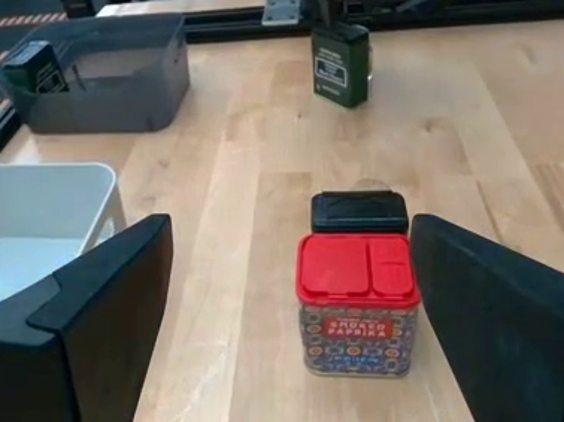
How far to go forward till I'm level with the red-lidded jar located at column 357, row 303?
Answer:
Only counting the approach direction, the red-lidded jar located at column 357, row 303 is forward of the fingertip plane by 11.1cm.
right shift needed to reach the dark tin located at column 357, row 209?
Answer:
yes
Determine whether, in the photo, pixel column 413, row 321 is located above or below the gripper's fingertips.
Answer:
In the photo, pixel column 413, row 321 is below the gripper's fingertips.
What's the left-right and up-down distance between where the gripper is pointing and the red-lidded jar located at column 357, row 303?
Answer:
Before approaching the red-lidded jar located at column 357, row 303, the arm must first move 4.7cm to the right and 9.9cm down.
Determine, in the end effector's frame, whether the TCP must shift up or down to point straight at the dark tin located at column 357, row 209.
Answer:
In the end effector's frame, the vertical direction toward the dark tin located at column 357, row 209 is down.
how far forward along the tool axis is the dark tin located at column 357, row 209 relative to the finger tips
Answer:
To be level with the dark tin located at column 357, row 209, the gripper must still advance 16.8cm.
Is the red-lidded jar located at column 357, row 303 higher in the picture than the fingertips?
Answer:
No.
